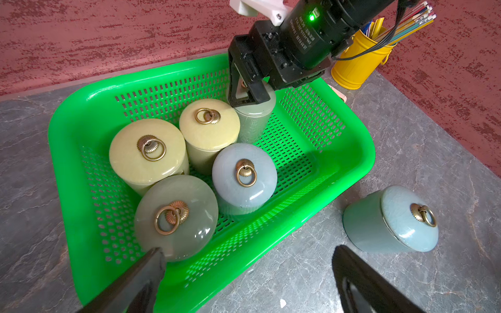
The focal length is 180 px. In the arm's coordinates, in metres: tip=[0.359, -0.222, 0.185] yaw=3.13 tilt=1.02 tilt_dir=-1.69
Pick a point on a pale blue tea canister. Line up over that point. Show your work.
Pale blue tea canister: pixel (230, 189)
Going straight down, the gripper lands at: (233, 260)
Error right in the image ≈ -0.005 m
Error up in the image ≈ 0.066 m
Image right, in the arm's axes = (cos(yaw), sin(yaw)) = (cos(3.13), sin(3.13)) = (-1.000, 0.012)
Image up, in the arm's axes = (-sin(yaw), cos(yaw)) = (-0.012, -1.000)
Move = error right × image right + error up × image up = -0.005 × (-1.000, 0.012) + 0.066 × (-0.012, -1.000) = (0.004, -0.066) m
New position = tip + move = (0.359, -0.222) + (0.004, -0.066) = (0.363, -0.288) m
Distance to move = √(0.004² + (-0.066)²) = 0.066 m
Lined up to begin with (within 0.02 m)? 0.066 ≥ 0.02, so no
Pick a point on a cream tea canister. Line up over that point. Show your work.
Cream tea canister: pixel (208, 132)
Going straight down, the gripper lands at: (233, 260)
Error right in the image ≈ -0.038 m
Error up in the image ≈ 0.135 m
Image right, in the arm's axes = (cos(yaw), sin(yaw)) = (cos(3.13), sin(3.13)) = (-1.000, 0.012)
Image up, in the arm's axes = (-sin(yaw), cos(yaw)) = (-0.012, -1.000)
Move = error right × image right + error up × image up = -0.038 × (-1.000, 0.012) + 0.135 × (-0.012, -1.000) = (0.036, -0.135) m
New position = tip + move = (0.359, -0.222) + (0.036, -0.135) = (0.395, -0.357) m
Distance to move = √(0.036² + (-0.135)²) = 0.140 m
Lined up to begin with (within 0.02 m)? 0.140 ≥ 0.02, so no
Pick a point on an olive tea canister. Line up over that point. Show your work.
Olive tea canister: pixel (189, 195)
Going straight down, the gripper lands at: (233, 260)
Error right in the image ≈ -0.048 m
Error up in the image ≈ 0.055 m
Image right, in the arm's axes = (cos(yaw), sin(yaw)) = (cos(3.13), sin(3.13)) = (-1.000, 0.012)
Image up, in the arm's axes = (-sin(yaw), cos(yaw)) = (-0.012, -1.000)
Move = error right × image right + error up × image up = -0.048 × (-1.000, 0.012) + 0.055 × (-0.012, -1.000) = (0.047, -0.056) m
New position = tip + move = (0.359, -0.222) + (0.047, -0.056) = (0.406, -0.278) m
Distance to move = √(0.047² + (-0.056)²) = 0.073 m
Lined up to begin with (within 0.02 m)? 0.073 ≥ 0.02, so no
